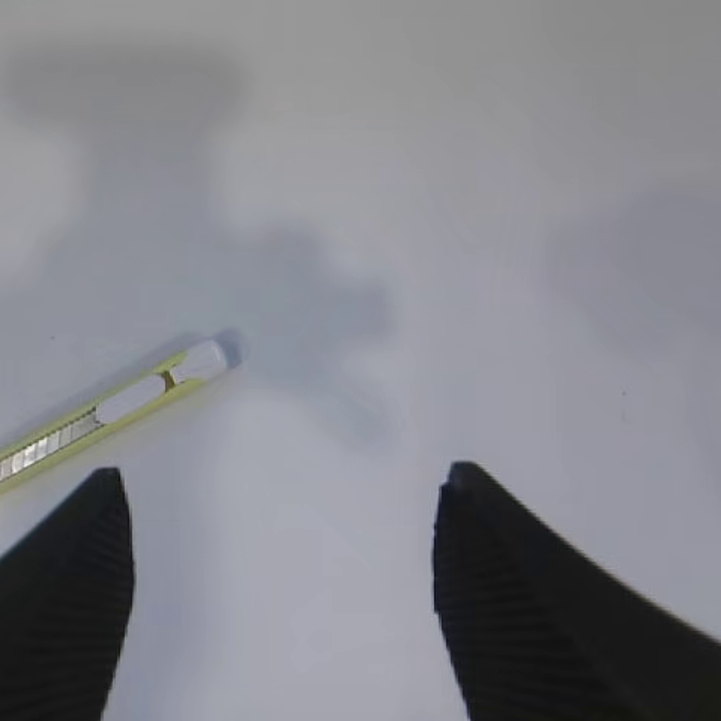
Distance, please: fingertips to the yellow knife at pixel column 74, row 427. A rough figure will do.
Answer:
about 18 centimetres
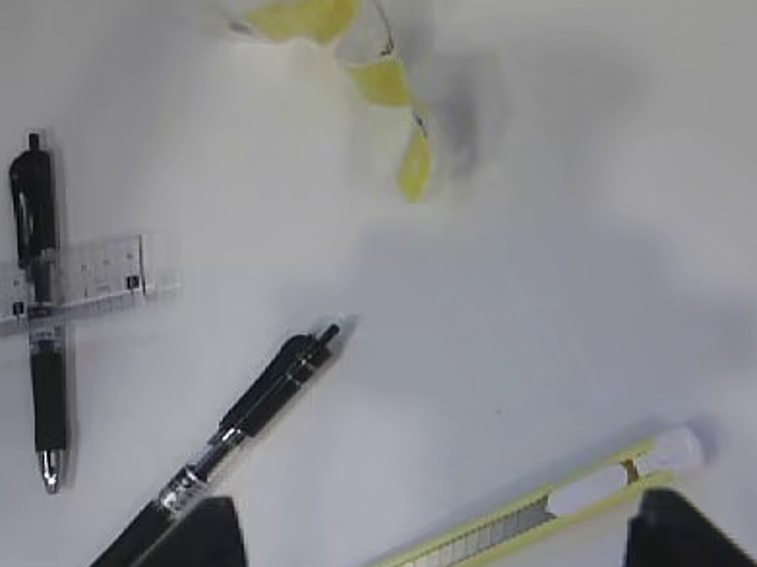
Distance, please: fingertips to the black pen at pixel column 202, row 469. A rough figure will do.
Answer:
about 25 centimetres
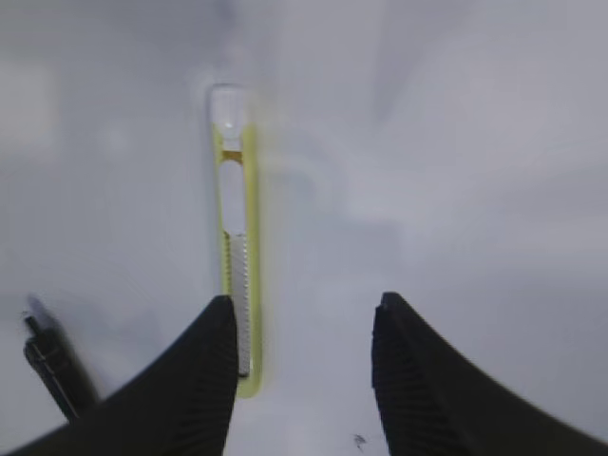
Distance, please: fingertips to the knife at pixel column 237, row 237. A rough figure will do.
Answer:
about 6 centimetres
